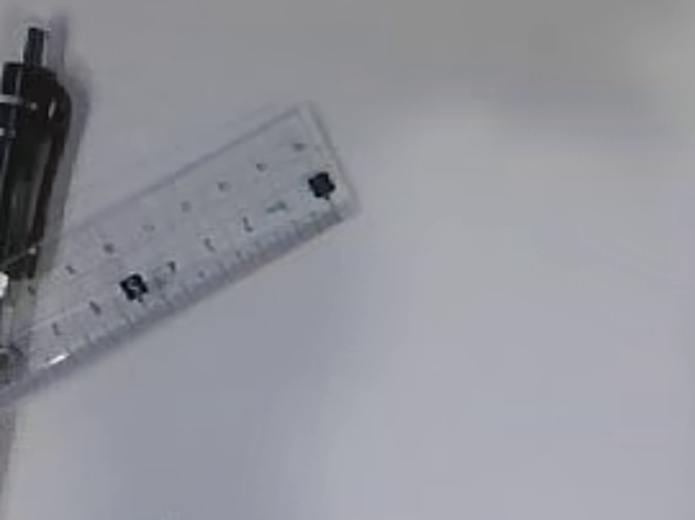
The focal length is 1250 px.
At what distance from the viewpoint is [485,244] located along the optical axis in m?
0.307

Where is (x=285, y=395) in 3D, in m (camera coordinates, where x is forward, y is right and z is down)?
(0.312, -0.015, 0.033)

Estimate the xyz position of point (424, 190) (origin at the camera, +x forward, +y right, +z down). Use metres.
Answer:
(0.307, 0.019, -0.017)

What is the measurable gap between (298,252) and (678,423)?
0.103 m

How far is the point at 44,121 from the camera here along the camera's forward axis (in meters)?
0.307

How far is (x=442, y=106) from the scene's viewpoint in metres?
0.307

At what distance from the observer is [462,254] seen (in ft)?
1.008

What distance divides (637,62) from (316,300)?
0.320 ft

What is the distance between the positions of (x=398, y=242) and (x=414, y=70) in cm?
4.2

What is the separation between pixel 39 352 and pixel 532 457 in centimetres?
12.0

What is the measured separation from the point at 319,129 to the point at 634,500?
120 millimetres

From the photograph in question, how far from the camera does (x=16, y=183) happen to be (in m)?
0.306

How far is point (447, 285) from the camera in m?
0.308

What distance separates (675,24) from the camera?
0.301 metres

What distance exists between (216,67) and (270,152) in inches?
0.94

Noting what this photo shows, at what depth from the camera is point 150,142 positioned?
31.2 cm

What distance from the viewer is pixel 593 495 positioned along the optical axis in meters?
0.306

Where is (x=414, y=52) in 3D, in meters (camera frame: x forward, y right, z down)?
(0.307, 0.016, -0.050)
